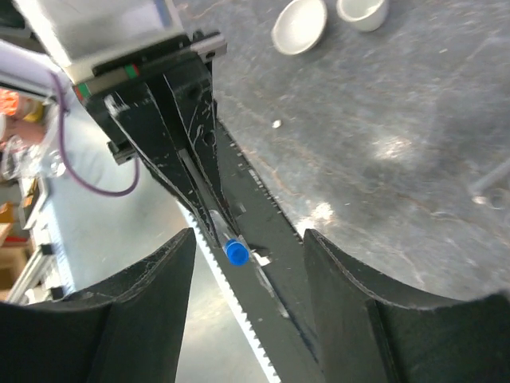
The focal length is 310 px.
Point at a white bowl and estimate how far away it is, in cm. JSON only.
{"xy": [298, 28], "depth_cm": 35.4}
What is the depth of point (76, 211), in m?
0.645
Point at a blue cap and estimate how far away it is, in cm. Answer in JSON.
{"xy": [237, 254], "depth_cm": 19.6}
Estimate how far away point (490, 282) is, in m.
0.243
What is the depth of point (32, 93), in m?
0.682
